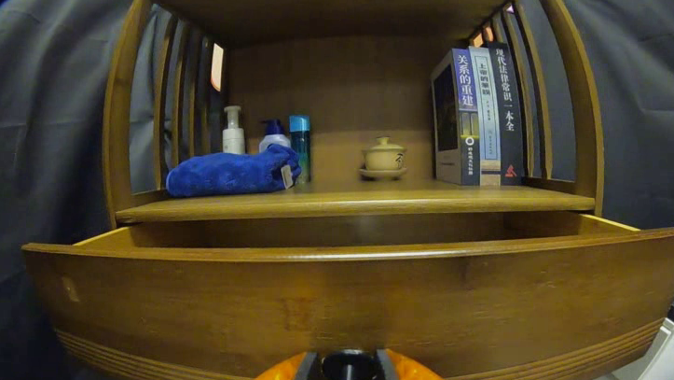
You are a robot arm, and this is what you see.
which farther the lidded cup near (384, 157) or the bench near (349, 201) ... the lidded cup
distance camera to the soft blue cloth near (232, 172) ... 40.4 cm
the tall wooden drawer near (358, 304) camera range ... 13.4 cm
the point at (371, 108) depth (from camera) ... 62.6 cm
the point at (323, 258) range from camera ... 13.4 cm
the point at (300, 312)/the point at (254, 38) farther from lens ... the point at (254, 38)
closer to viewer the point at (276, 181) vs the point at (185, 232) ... the point at (185, 232)
